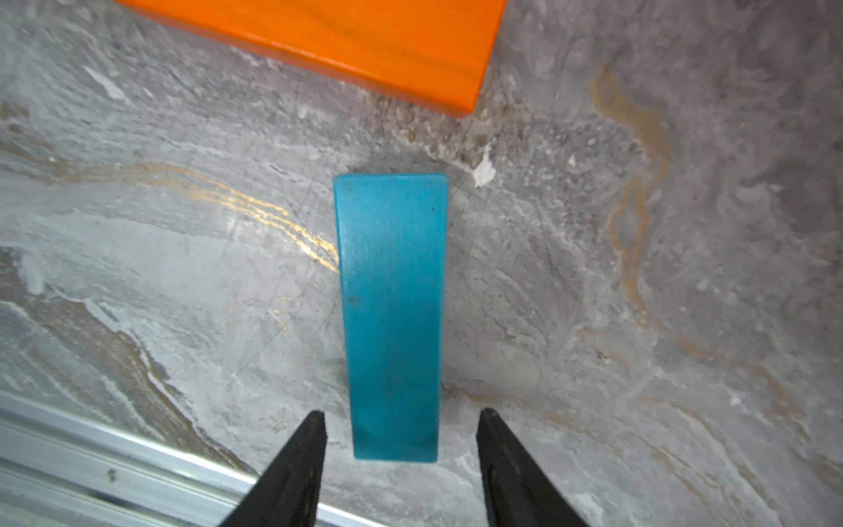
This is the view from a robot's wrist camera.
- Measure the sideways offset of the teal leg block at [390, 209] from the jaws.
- left by 0.004m
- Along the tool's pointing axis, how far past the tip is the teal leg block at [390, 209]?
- 0.011m
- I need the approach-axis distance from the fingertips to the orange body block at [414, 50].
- 0.017m
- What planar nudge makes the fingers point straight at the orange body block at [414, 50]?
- right by 0.001m, then up by 0.098m
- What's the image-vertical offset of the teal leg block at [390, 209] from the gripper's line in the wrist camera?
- up by 0.065m
